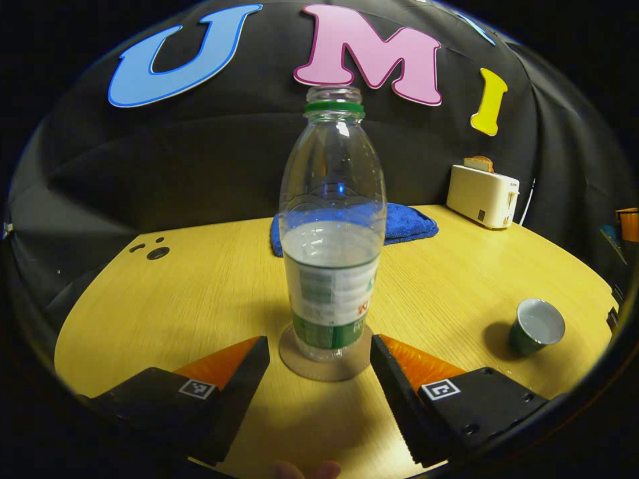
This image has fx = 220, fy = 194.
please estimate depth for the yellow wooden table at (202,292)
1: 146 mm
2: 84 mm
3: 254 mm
3

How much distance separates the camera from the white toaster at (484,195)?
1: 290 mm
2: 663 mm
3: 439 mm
3

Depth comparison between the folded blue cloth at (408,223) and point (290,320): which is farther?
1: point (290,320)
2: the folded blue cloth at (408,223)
2

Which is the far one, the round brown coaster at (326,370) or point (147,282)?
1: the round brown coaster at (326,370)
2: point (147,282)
2

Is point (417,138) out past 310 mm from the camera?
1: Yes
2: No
1

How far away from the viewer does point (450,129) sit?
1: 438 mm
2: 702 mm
1

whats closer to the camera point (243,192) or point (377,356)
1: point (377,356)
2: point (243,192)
1

